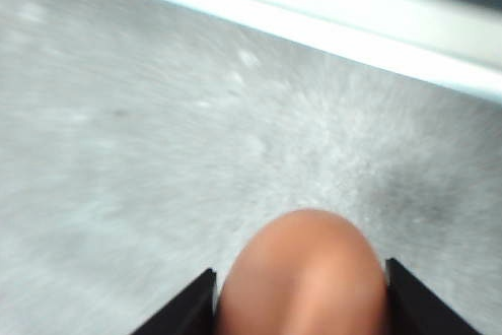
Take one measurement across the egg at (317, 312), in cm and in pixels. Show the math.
True size ~ 3.7 cm
Endpoints: (216, 312), (386, 312)
Apparent size = 386 - 216 = 170 px
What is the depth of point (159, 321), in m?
0.090
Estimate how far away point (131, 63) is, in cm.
23.4
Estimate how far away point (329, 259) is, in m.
0.098
